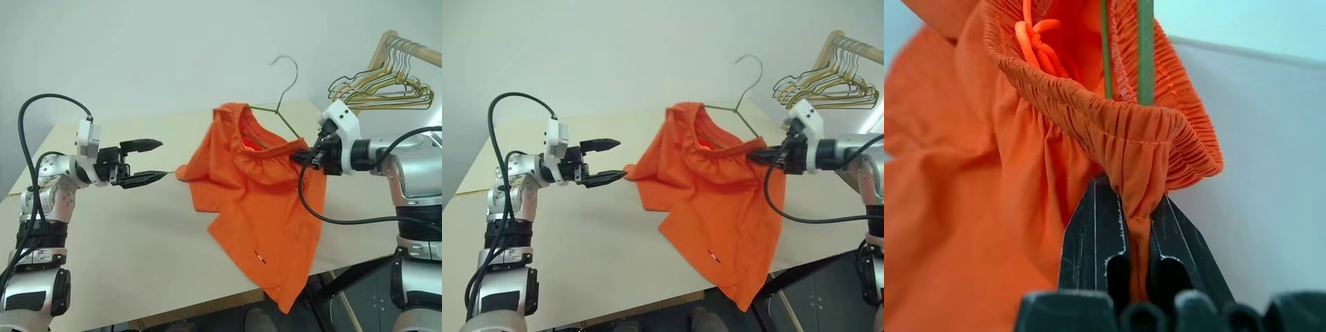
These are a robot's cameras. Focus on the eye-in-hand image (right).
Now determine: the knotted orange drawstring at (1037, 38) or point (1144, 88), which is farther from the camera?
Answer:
The knotted orange drawstring at (1037, 38).
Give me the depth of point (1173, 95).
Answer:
11.4 cm.
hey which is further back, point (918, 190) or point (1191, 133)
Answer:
Point (918, 190).
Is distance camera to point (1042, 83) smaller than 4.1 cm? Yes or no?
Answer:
No.
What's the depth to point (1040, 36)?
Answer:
12.8 cm.
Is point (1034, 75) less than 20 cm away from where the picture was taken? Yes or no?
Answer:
Yes.
